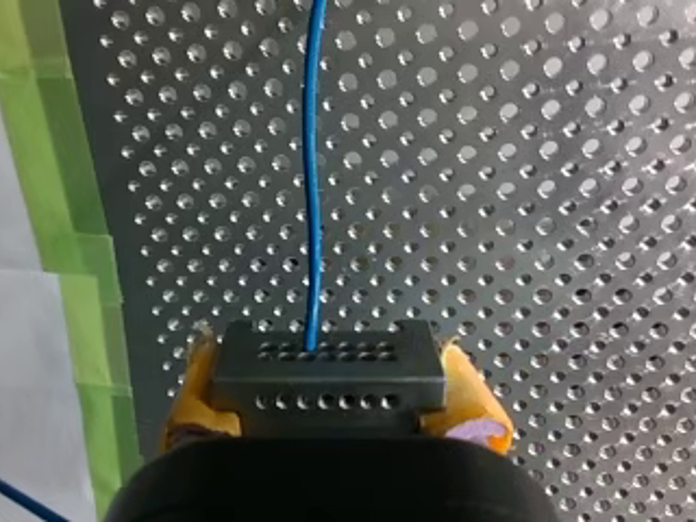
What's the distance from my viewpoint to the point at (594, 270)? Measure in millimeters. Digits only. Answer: 357
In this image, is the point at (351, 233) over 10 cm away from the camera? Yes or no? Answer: yes
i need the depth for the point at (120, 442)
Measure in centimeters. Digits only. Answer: 45.1
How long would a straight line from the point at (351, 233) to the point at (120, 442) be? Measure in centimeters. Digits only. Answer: 23.0
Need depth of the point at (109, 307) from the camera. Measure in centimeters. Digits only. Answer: 41.3
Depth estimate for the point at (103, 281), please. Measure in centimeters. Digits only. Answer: 40.7
